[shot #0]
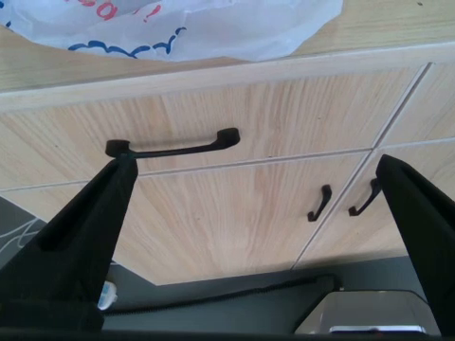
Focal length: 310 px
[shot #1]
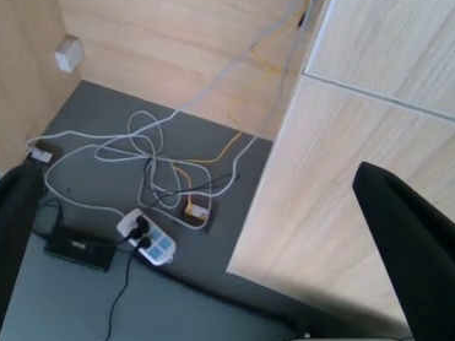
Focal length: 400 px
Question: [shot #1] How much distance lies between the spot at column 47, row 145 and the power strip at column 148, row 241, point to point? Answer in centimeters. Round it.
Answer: approx. 44 centimeters

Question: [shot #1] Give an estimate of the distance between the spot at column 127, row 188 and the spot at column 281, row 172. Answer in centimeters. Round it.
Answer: approx. 63 centimeters

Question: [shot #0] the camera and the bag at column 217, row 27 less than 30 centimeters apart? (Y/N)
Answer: Y

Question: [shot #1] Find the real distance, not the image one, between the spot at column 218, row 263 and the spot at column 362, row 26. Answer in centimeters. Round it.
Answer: approx. 79 centimeters

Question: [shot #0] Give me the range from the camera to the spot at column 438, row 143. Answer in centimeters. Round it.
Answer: approx. 38 centimeters

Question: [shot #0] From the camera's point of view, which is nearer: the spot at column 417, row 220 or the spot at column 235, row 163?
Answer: the spot at column 417, row 220

